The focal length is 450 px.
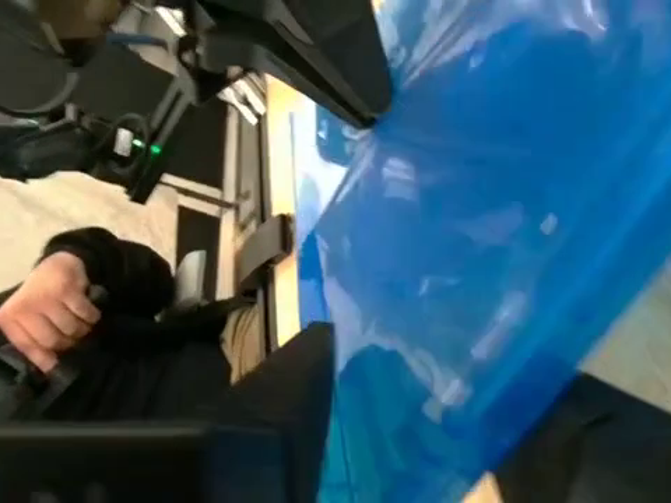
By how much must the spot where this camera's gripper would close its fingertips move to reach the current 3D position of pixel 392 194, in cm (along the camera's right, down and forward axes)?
(0.4, -3.8, 4.3)

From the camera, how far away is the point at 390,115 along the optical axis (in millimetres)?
165

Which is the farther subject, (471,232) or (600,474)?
(471,232)

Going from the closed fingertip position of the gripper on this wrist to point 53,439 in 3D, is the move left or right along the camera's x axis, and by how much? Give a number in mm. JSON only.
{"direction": "left", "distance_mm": 37}

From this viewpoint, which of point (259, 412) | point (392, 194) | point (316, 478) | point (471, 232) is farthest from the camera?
point (392, 194)

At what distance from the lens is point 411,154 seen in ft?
0.48

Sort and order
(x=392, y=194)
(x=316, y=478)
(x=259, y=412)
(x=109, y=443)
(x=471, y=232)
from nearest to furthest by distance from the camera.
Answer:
(x=109, y=443)
(x=259, y=412)
(x=316, y=478)
(x=471, y=232)
(x=392, y=194)

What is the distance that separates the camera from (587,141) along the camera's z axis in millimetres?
95

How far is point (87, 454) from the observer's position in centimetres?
3.7

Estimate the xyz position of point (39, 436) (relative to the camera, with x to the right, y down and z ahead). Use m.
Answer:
(-0.023, 0.015, 0.037)

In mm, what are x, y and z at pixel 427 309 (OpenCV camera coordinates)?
(24, 15, 121)

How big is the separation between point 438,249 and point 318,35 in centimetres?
9.3

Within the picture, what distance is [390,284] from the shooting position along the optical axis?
13.7 cm

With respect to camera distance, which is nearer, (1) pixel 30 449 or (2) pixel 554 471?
(1) pixel 30 449

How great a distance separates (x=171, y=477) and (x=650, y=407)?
63mm

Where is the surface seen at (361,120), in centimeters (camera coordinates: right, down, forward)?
(1.0, -4.9, 17.2)

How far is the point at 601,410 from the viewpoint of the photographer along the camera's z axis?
61mm

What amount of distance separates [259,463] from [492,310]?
0.07 metres

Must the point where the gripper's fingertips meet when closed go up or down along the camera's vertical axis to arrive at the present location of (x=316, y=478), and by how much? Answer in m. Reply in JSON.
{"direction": "down", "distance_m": 0.023}

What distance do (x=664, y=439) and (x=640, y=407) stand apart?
0.062 ft

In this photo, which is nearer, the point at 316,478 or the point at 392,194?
the point at 316,478

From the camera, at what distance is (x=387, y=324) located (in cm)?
13.2

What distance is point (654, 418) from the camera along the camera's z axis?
5.8 centimetres

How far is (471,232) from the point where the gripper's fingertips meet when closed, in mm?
32

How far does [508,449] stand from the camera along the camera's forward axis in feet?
0.26

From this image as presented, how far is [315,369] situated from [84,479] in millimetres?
43
